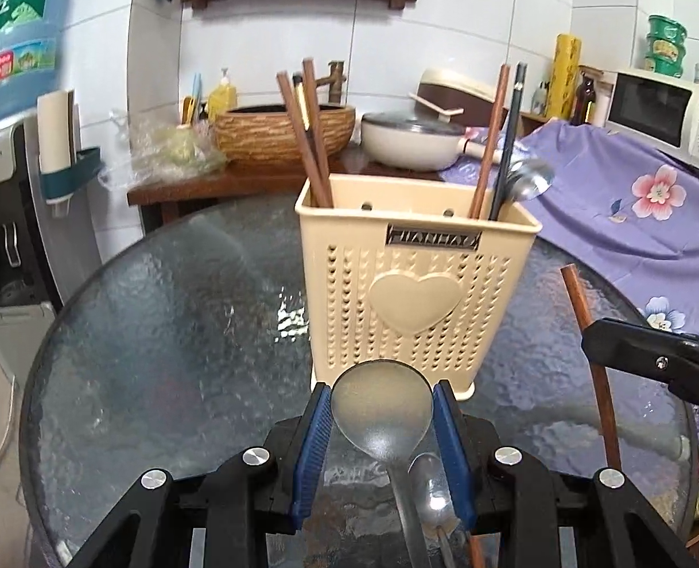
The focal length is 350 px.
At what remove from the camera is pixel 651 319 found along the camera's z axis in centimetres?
53.0

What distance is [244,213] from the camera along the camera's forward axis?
59.4 centimetres

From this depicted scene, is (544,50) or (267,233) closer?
(267,233)

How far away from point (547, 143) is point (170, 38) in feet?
4.183

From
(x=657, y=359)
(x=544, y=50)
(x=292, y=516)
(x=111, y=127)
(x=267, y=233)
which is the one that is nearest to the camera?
(x=292, y=516)

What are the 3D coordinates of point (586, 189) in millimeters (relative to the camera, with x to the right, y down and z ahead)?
(634, -269, 776)

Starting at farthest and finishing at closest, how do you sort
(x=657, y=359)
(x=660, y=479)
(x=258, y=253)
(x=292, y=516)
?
(x=258, y=253), (x=660, y=479), (x=657, y=359), (x=292, y=516)

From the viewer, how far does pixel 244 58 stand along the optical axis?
97.3 cm

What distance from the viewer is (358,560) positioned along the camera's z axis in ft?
0.528

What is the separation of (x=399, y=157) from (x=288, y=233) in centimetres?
43.8

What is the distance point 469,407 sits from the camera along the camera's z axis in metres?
0.262

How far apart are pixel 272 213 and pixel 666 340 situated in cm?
58.0

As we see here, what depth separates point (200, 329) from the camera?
0.334 m

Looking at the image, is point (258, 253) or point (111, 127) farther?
point (111, 127)

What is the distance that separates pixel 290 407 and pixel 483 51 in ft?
4.436

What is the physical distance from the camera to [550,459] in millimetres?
215

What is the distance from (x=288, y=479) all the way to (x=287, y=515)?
1.1cm

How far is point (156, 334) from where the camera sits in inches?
12.66

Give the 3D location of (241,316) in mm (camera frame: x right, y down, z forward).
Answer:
(-113, 33, 355)

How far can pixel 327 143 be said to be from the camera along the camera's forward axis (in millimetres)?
828

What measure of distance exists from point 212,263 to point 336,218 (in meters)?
0.316

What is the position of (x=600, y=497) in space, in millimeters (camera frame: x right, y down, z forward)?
(52, 45, 50)

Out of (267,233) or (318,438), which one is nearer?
(318,438)
